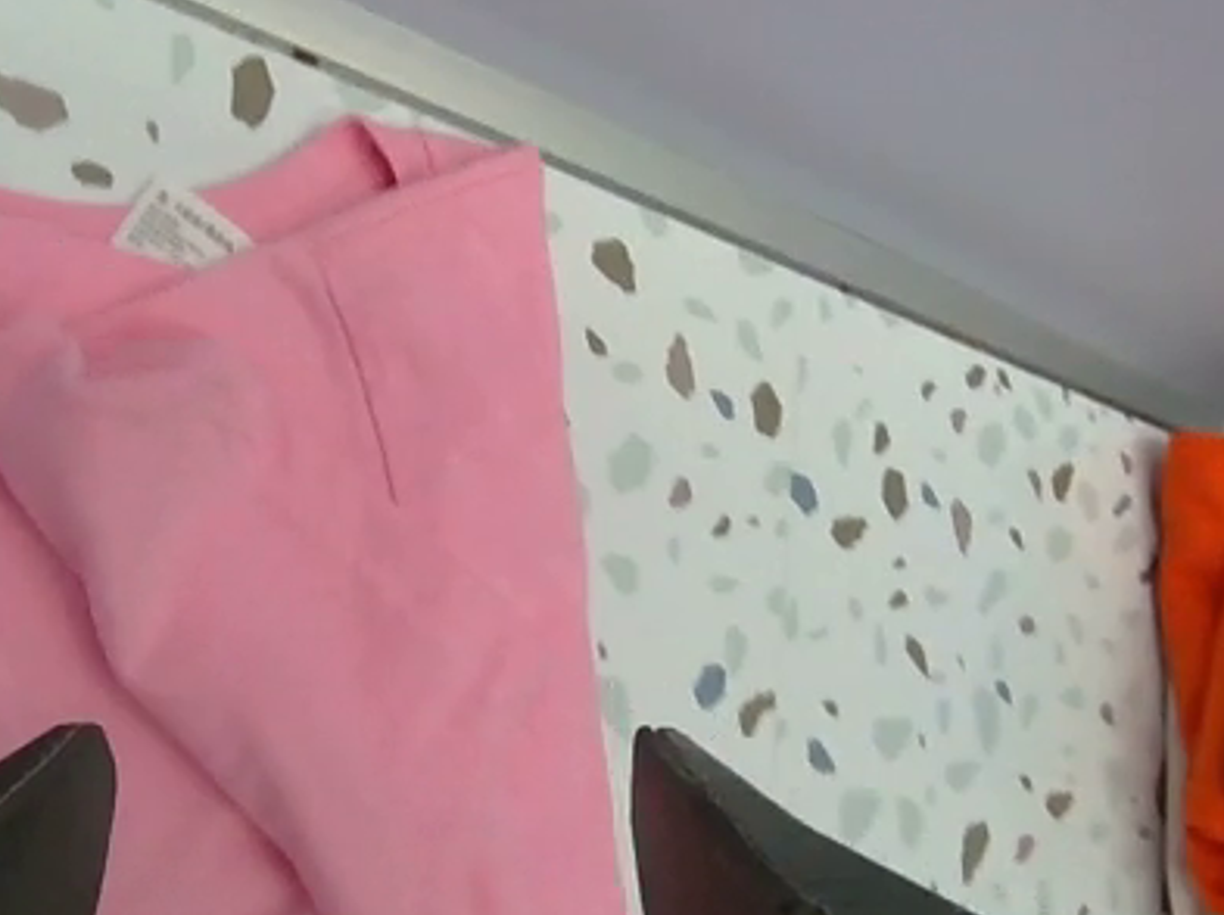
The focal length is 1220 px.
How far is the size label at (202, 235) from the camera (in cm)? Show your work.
True size ≈ 2.9 cm
Opposite edges: (132, 212), (241, 248)
Apparent size = √((241 − 132)² + (248 − 212)²) = 115 px
Distance = focal length × true size / apparent size = 1220 × 2.9 / 115 = 30.8 cm
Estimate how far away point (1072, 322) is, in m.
0.507
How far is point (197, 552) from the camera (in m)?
0.305
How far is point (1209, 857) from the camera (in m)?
0.491
